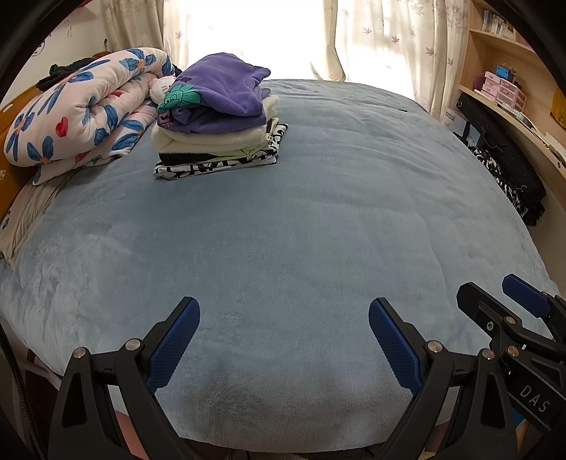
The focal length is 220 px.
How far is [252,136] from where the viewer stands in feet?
1.393

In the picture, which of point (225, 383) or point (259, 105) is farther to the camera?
point (259, 105)

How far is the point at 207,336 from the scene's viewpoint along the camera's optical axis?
10.28 inches

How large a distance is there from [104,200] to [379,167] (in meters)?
0.730

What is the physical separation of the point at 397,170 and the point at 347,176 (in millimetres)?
163

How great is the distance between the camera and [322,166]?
0.497 m

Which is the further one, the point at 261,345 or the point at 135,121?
the point at 135,121

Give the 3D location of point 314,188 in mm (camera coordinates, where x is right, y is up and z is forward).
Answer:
(68, 108, 448)

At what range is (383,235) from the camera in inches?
15.02

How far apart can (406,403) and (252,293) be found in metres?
0.279

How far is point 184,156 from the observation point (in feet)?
1.481

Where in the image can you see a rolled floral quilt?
(81,110)

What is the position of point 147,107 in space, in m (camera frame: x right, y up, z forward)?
(-0.575, 0.567, 0.673)

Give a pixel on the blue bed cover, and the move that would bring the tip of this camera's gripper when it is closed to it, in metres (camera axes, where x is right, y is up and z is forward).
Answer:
(301, 230), offset (0.034, 0.051, 0.251)

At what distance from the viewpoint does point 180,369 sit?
0.730 feet

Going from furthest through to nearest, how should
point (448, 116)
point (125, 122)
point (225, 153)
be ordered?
point (448, 116), point (125, 122), point (225, 153)

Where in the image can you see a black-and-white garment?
[500, 178]

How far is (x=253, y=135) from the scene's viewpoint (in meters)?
0.424

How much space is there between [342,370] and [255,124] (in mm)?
461

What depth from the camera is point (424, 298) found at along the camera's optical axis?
0.300 m
